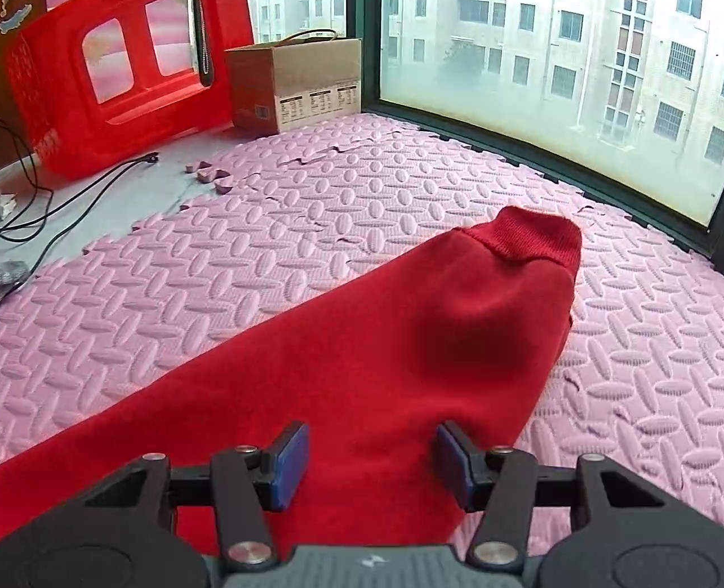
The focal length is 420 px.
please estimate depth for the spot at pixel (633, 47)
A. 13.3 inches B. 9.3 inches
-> A. 13.3 inches
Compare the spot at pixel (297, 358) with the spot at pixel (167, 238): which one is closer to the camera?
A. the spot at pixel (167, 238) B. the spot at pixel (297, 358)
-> B. the spot at pixel (297, 358)
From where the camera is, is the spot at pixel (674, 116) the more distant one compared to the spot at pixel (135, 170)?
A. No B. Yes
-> A. No
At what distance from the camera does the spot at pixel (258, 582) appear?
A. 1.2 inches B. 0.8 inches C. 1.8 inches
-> C. 1.8 inches
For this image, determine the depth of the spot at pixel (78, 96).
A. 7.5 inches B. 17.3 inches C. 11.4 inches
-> B. 17.3 inches
